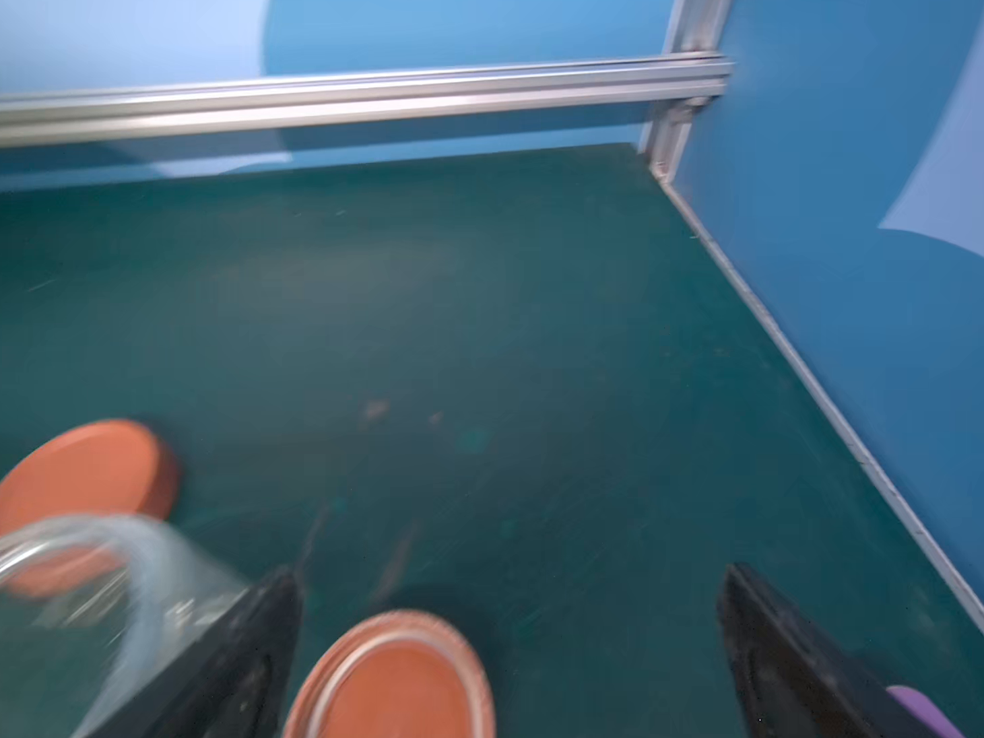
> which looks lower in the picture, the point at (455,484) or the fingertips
The fingertips are lower in the picture.
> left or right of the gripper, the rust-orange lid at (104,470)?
For the rust-orange lid at (104,470), it's left.
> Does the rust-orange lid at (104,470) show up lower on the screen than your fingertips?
No.
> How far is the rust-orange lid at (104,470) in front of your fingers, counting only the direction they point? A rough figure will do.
131mm in the pointing direction.
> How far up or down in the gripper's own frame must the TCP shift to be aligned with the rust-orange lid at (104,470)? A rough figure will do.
Move the gripper 86mm down.
